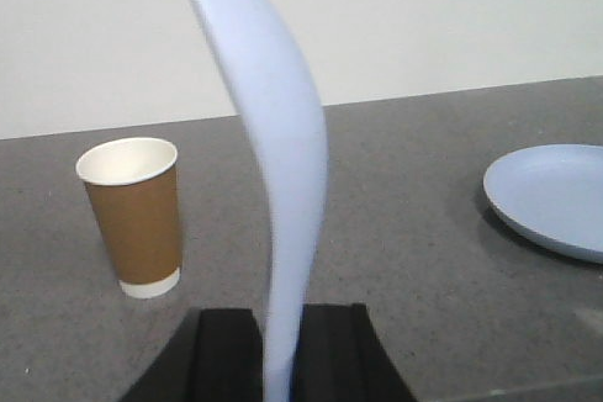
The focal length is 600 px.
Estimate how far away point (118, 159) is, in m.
0.59
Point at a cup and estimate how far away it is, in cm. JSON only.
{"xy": [143, 266], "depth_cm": 56.4}
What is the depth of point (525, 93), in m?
0.97
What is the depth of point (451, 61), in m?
0.97
